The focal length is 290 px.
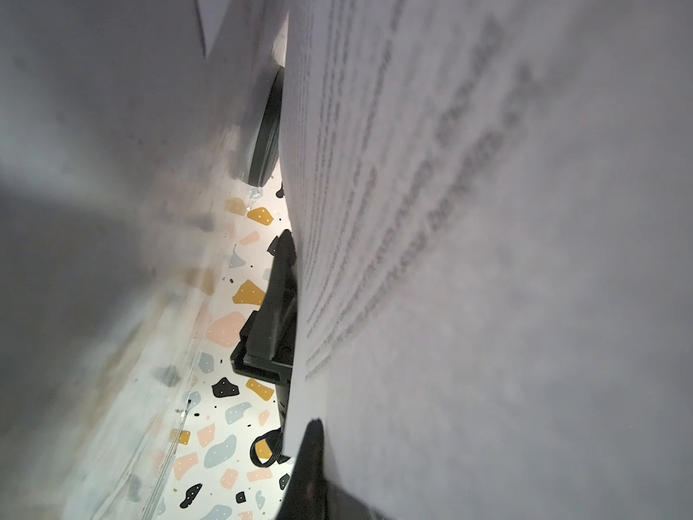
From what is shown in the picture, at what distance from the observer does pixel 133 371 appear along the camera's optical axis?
8.2cm

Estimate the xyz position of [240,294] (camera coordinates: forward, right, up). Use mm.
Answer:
(449, -170, -52)

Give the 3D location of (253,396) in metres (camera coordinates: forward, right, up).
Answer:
(0.466, -0.156, -0.214)

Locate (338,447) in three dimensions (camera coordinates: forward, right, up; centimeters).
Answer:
(7.3, -0.2, -4.6)

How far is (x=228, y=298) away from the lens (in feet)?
1.45

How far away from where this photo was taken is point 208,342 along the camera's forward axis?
0.43 meters

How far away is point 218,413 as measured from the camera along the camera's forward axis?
0.45 m

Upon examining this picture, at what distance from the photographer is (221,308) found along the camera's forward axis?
17.24 inches

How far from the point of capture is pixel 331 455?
73 mm

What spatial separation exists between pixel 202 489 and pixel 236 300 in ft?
0.96

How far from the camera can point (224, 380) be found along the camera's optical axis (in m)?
0.45

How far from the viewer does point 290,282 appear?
18.1cm

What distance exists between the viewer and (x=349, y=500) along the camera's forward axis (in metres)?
0.06

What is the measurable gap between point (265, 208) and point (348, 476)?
0.43m
